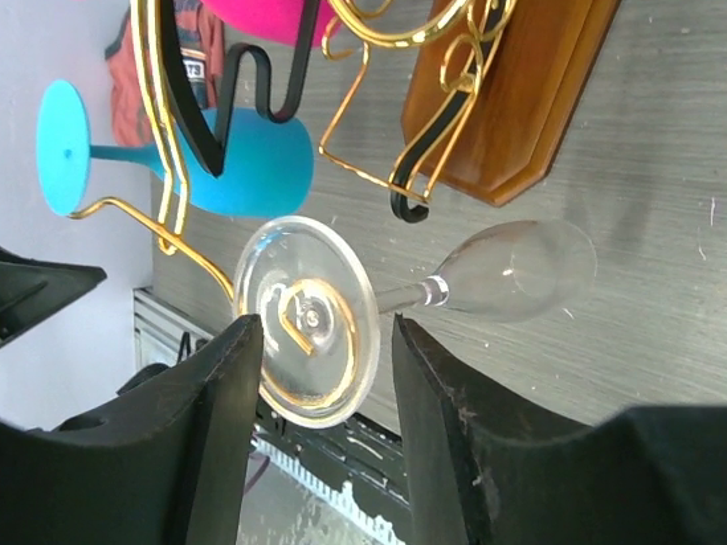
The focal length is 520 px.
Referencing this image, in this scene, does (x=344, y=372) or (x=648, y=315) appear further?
(x=648, y=315)

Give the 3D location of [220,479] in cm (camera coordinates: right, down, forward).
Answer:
(-2.6, 3.8, 9.4)

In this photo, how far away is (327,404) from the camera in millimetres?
173

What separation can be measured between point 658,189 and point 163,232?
30.5 cm

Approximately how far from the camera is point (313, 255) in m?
0.173

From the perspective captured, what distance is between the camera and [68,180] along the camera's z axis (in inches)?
10.99

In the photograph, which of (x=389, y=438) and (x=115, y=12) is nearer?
(x=389, y=438)

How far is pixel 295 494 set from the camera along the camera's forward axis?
26.06 inches

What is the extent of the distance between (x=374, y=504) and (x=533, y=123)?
42.1 cm

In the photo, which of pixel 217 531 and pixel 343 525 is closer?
pixel 217 531

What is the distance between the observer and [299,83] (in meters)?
0.255

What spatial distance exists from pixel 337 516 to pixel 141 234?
0.560 metres

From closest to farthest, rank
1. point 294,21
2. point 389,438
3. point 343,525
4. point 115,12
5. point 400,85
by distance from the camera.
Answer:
1. point 294,21
2. point 400,85
3. point 389,438
4. point 343,525
5. point 115,12

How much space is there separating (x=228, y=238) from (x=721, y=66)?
53.5 centimetres

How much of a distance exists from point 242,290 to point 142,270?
777 millimetres

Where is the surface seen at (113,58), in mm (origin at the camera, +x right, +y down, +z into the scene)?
(-365, -312, 728)

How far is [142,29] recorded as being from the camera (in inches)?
7.47

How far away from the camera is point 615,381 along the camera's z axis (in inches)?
15.09

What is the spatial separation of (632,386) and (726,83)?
0.203 metres

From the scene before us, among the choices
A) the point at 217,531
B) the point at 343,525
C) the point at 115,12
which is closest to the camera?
the point at 217,531

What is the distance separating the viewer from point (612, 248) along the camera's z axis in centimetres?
36.9

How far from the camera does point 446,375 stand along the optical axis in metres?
0.099

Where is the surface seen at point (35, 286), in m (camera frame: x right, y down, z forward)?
(-0.254, 0.011, 0.386)
